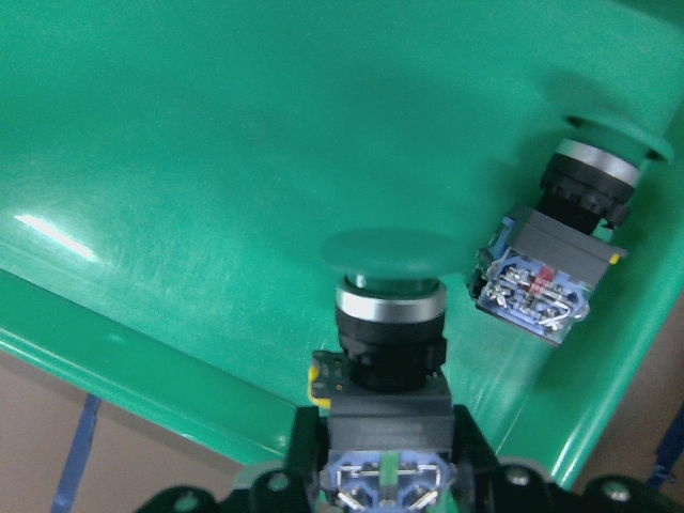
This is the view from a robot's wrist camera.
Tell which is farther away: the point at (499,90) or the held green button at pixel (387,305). The point at (499,90).
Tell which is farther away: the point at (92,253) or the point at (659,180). The point at (92,253).
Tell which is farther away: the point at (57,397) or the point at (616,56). The point at (57,397).
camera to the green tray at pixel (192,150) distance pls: 210 mm.
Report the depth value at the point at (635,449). 205 mm.
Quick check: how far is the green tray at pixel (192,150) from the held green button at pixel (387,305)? 122 mm.
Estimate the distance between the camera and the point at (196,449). 230 mm.
